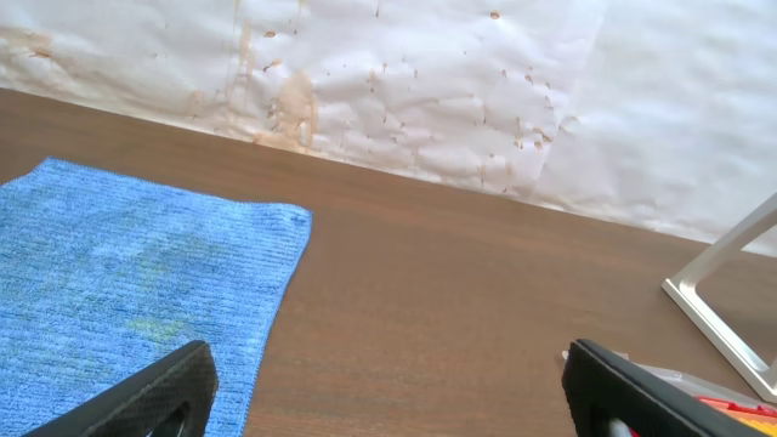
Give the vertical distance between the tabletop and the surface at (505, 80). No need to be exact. 166 mm
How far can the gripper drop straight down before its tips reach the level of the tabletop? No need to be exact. 166 mm
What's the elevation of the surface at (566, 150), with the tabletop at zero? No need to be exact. 93 mm
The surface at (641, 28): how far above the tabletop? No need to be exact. 270 mm
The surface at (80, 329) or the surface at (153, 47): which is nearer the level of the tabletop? the surface at (80, 329)
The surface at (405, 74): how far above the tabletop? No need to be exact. 142 mm
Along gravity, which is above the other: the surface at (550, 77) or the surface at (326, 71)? the surface at (550, 77)
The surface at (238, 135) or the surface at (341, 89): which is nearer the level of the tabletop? the surface at (238, 135)
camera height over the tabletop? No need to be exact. 245 mm
